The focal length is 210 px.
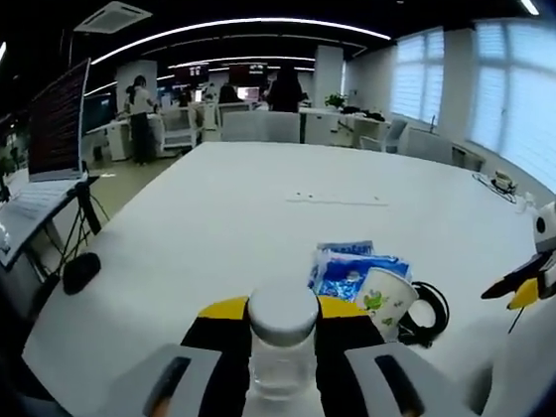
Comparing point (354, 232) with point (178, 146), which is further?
point (178, 146)

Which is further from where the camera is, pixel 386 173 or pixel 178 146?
pixel 178 146

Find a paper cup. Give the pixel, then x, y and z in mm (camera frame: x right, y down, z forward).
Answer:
[385,302], at (114, 101, 187)

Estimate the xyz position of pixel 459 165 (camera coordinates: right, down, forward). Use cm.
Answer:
(189.8, -44.6, 155.4)

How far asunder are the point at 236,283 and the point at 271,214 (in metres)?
0.204

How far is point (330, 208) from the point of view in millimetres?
509

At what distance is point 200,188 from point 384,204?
0.532 meters

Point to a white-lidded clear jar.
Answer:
(282, 343)

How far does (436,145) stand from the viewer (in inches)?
49.20

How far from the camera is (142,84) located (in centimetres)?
244.6

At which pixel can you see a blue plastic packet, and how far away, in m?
(351, 272), 0.287 m

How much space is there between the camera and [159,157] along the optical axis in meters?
3.161

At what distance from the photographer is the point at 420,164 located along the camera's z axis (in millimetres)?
945

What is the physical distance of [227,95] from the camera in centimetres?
247.5

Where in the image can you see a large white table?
[238,208]

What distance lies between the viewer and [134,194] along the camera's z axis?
81.24 inches

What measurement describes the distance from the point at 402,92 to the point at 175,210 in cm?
444.1

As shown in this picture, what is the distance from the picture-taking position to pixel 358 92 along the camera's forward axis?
509.5cm

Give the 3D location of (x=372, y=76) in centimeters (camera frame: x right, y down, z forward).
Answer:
(240.6, -335.9, 419.4)

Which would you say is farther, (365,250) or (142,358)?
(365,250)

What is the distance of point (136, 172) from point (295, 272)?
128.61 inches
